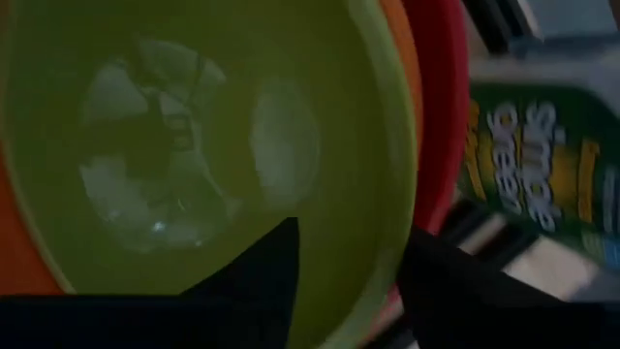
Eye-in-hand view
**How far left/right must the TCP travel to sit in line with the green label near (532, 166)?**
Maybe 9.7 cm right.

**If the gripper moves 3.1 cm in the direction it points, is it still short of the green label near (532, 166), or not?**
Yes.

